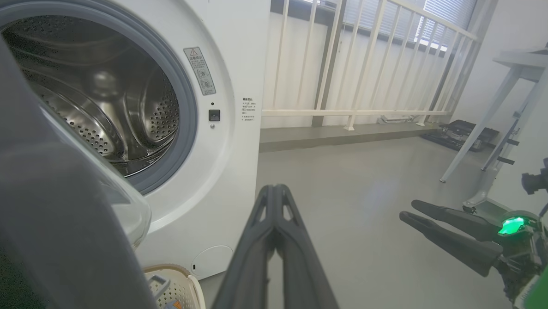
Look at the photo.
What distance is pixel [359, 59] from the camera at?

It's roughly 1450mm from the lens.

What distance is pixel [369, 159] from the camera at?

It's roughly 1434mm from the lens.

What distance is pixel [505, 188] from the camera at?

It's roughly 994mm from the lens.

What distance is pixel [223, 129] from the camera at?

It's roughly 457mm from the lens.

